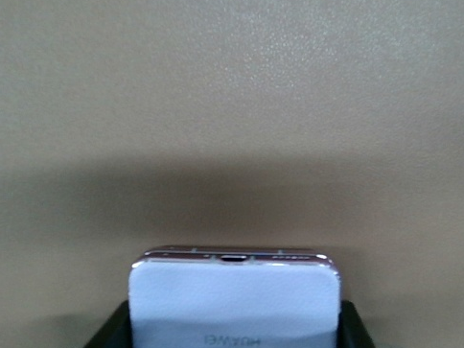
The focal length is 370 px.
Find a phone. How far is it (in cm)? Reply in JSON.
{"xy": [232, 323], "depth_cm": 13.1}
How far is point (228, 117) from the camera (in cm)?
12.6
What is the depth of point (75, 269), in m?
0.14
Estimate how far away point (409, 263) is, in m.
0.14
